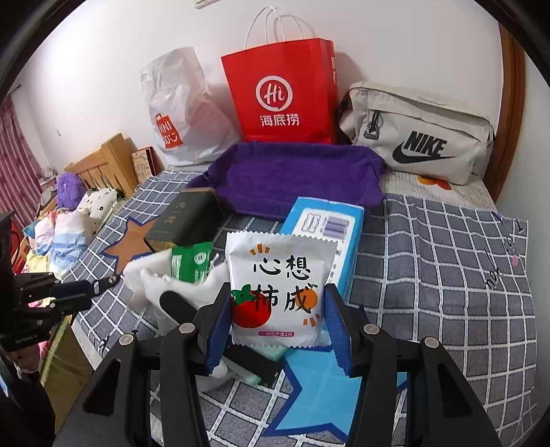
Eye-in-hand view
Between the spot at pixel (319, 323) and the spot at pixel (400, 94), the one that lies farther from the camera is the spot at pixel (400, 94).
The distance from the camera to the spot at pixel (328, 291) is 0.108 metres.
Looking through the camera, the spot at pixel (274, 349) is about 0.187 metres away.
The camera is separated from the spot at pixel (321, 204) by 0.256 metres.
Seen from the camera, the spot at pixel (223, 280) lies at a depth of 0.185 metres.
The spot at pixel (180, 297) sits 0.164 metres from the camera.
